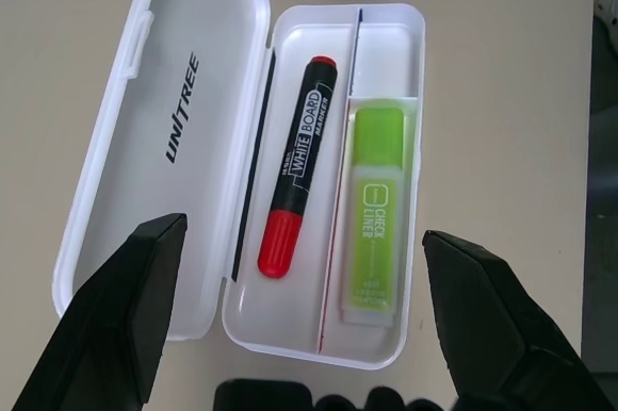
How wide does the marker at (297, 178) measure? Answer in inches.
I'd estimate 0.7 inches.

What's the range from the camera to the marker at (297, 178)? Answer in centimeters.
21.6 centimeters or so.

